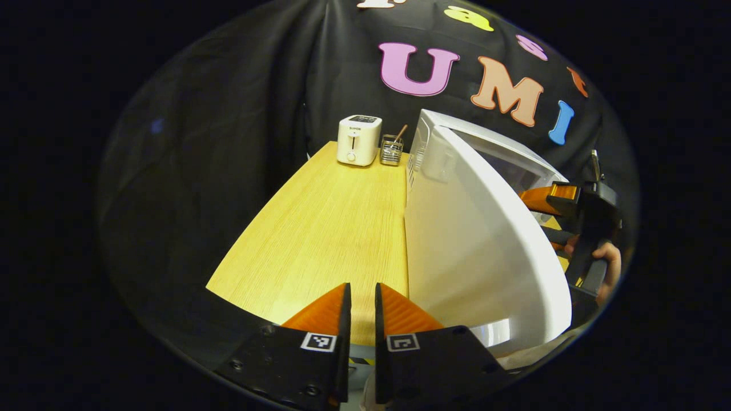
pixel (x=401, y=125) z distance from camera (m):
0.702
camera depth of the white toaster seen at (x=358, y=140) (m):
0.543
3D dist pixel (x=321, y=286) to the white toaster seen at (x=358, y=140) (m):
0.483
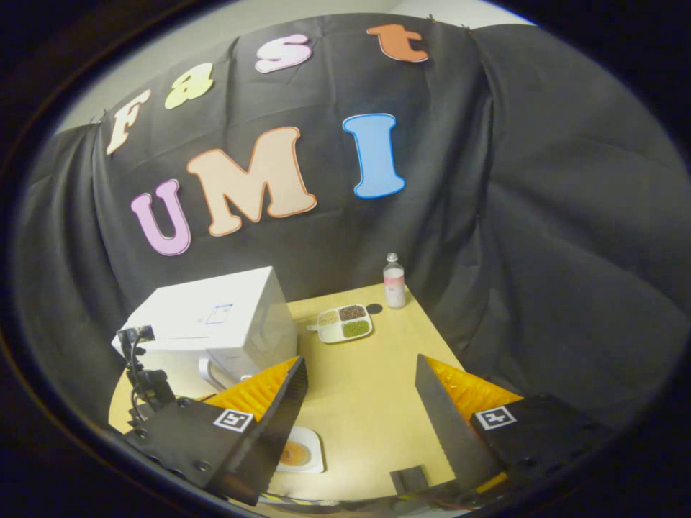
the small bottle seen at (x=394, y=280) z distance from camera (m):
0.631
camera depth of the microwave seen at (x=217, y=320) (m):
0.377
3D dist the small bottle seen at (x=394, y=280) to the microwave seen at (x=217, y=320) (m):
0.463
